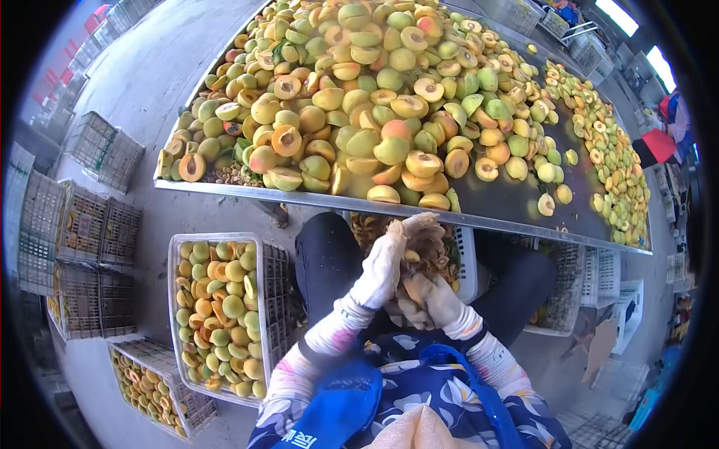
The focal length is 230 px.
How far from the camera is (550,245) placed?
782mm

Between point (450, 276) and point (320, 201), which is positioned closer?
point (320, 201)

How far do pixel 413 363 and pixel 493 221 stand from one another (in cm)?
31.1

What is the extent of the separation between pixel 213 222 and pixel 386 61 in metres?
0.903

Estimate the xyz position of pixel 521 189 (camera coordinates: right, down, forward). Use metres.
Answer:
(0.440, -0.088, 0.482)

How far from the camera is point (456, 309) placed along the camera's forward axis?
0.294 meters

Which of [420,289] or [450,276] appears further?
[450,276]

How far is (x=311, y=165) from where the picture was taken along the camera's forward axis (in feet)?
1.384

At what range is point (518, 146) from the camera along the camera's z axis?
46.1 centimetres

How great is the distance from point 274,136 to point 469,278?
1.949 ft

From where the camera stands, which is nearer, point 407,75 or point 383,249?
point 383,249

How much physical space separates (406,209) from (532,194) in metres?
0.394

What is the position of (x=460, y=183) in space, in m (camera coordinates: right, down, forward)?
(0.248, -0.093, 0.492)

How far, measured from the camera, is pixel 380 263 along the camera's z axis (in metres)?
0.279

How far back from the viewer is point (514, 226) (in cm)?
40.3

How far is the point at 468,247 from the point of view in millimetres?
577

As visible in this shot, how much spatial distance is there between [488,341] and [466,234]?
35.3 cm

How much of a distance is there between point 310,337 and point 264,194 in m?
0.271

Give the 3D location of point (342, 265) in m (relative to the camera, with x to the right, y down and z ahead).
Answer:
(-0.022, 0.080, 0.426)

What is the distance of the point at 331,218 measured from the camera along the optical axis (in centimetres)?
44.9

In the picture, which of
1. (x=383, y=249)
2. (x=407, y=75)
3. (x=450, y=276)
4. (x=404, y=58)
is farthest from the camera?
(x=450, y=276)

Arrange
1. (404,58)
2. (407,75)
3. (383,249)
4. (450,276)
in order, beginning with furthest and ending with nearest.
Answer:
(450,276)
(407,75)
(404,58)
(383,249)

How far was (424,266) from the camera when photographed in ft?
1.995
